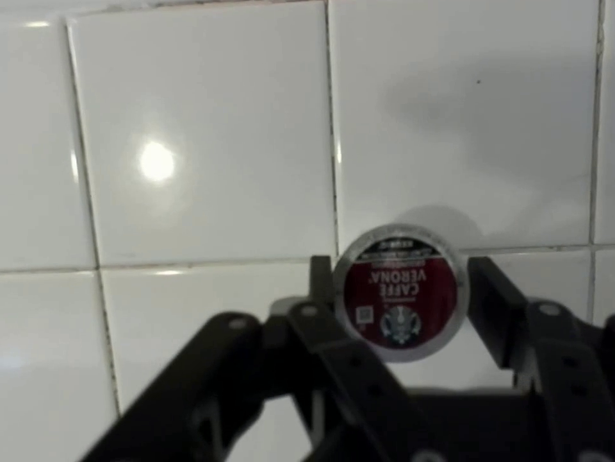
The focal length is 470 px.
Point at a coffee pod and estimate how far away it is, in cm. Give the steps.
Location: (400, 291)
Endpoints: (349, 246), (455, 333)
Span in the image = √((455 - 349)² + (333 - 246)²) = 137 px
Real span ≈ 5.0 cm
Distance from the camera = focal length × real span / span in the image = 470 × 5.0 / 137 = 17.2 cm
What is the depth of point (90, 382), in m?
0.234
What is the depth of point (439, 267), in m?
0.168
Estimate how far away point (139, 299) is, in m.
0.225
